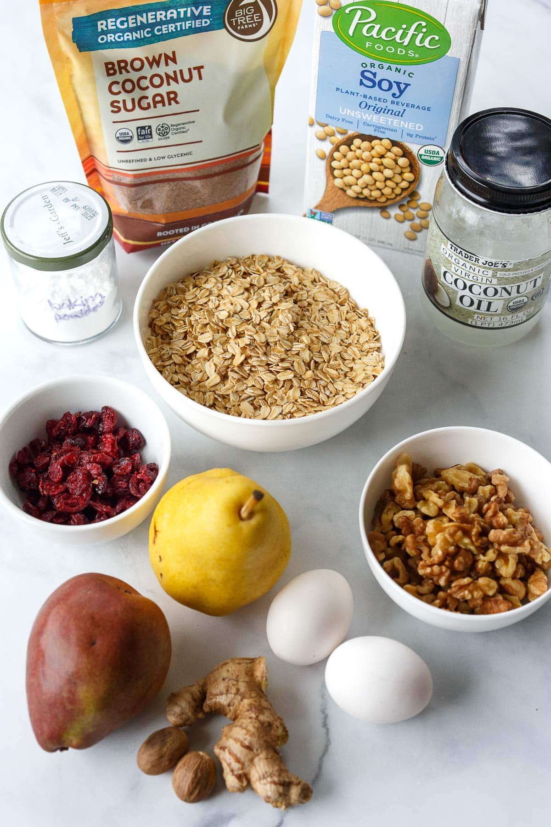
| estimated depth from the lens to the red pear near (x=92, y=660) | 64.1cm. |
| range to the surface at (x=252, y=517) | 66.3cm. |
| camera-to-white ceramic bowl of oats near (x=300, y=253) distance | 82.3cm. |
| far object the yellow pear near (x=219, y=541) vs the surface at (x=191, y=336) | The surface at (x=191, y=336). |
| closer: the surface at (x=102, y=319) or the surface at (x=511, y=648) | The surface at (x=511, y=648). |
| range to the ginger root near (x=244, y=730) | 65.6cm. |
